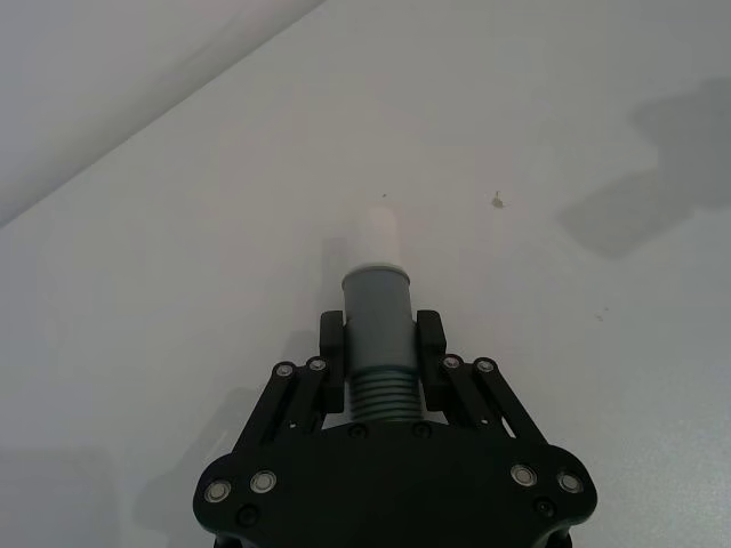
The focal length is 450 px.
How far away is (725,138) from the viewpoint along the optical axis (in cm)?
20.7

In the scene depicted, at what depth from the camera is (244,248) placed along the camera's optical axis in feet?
0.61

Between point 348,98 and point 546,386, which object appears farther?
point 348,98

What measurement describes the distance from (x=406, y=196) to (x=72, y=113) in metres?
0.18

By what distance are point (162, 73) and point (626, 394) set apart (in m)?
0.27

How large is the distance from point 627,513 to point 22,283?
0.24 meters

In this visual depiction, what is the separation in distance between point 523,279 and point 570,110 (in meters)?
0.10

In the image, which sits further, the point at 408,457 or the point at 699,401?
the point at 699,401

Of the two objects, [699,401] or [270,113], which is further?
[270,113]

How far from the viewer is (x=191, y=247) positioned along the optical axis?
0.621 feet

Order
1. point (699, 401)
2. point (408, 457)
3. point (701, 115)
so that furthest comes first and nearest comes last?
point (701, 115) → point (699, 401) → point (408, 457)

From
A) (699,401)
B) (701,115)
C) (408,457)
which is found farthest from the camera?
(701,115)

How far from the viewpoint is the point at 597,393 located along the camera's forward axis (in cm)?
15.2

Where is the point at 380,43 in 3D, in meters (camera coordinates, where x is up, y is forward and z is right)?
(0.128, 0.246, 0.009)

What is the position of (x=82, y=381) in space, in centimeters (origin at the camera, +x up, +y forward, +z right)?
(-3.9, 16.2, -10.2)

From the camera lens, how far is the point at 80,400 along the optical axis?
0.16 m

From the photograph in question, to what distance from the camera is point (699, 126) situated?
21.2cm

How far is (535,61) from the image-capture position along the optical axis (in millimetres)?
239

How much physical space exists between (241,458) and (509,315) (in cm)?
10.6

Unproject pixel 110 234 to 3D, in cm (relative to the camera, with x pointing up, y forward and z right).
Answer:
(1.8, 19.4, -11.0)

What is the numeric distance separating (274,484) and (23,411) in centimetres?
11.4

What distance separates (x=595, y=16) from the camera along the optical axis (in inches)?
10.18

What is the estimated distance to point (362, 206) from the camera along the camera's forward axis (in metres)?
0.19
